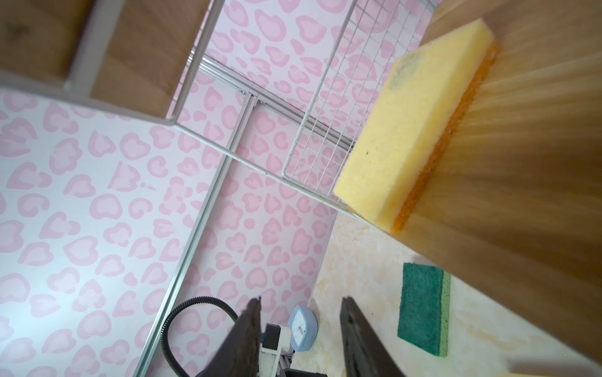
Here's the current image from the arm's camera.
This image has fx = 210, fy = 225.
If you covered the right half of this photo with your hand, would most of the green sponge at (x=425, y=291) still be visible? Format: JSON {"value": "no"}
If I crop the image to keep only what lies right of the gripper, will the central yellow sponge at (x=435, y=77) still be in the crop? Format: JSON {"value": "yes"}
